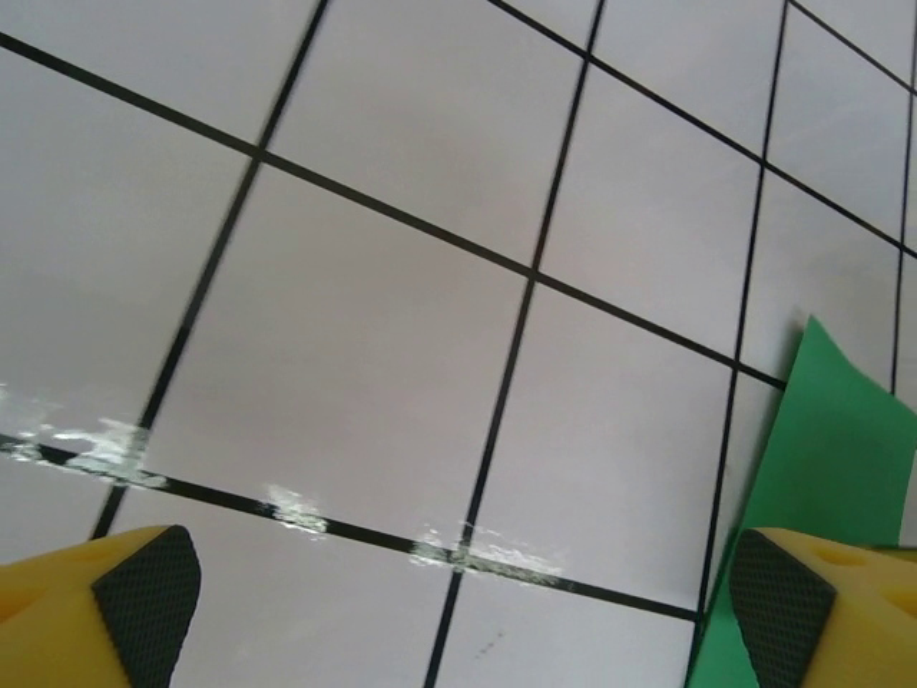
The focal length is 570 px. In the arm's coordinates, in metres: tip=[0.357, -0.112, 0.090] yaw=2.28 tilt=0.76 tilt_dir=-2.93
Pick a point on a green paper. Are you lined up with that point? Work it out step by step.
Green paper: at (833, 476)
Going straight down, the gripper lands at: (349, 510)
Error right in the image ≈ 0.212 m
Error up in the image ≈ 0.006 m
Image right, in the arm's axes = (cos(yaw), sin(yaw)) = (cos(2.28), sin(2.28)) = (-0.651, 0.759)
Image up, in the arm's axes = (-sin(yaw), cos(yaw)) = (-0.759, -0.651)
Move = error right × image right + error up × image up = 0.212 × (-0.651, 0.759) + 0.006 × (-0.759, -0.651) = (-0.143, 0.157) m
New position = tip + move = (0.357, -0.112) + (-0.143, 0.157) = (0.214, 0.045) m
Length of the move = √((-0.143)² + 0.157²) = 0.212 m
Lined up (within 0.02 m)? 0.212 ≥ 0.02, so no
